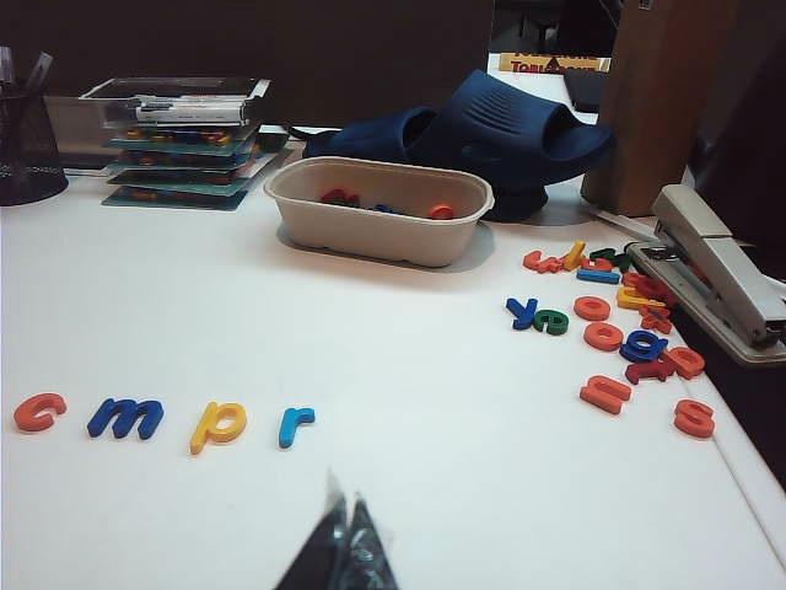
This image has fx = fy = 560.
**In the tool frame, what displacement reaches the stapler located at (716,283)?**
Shift 21.7 centimeters to the right, 11.1 centimeters down and 27.0 centimeters forward.

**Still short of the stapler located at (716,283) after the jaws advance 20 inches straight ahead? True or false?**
False.

